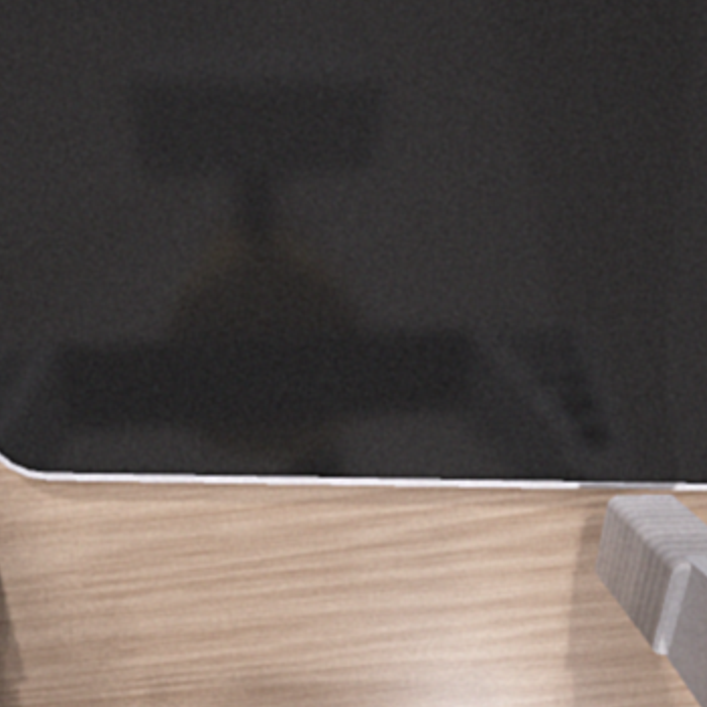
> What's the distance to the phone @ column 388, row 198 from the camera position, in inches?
3.2in
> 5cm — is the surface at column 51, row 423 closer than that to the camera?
no
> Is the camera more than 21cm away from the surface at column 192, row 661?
no
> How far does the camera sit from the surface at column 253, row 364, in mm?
85mm
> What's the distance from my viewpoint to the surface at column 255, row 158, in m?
0.077m
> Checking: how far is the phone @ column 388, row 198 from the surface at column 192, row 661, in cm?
9.0cm
